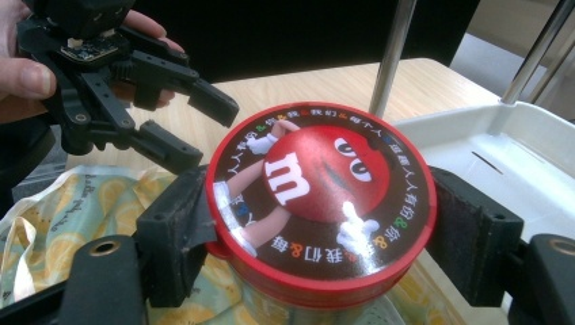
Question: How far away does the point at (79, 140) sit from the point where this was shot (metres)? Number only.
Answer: 0.171

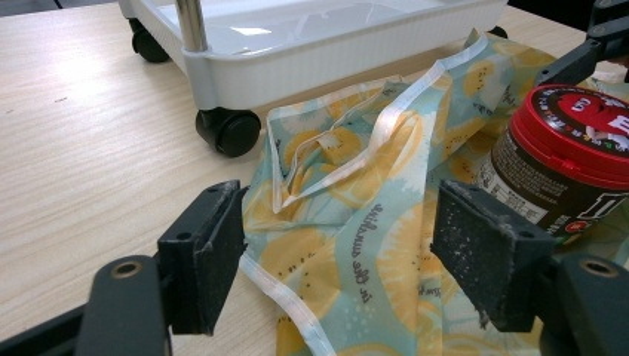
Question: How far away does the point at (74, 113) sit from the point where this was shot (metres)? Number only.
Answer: 0.242

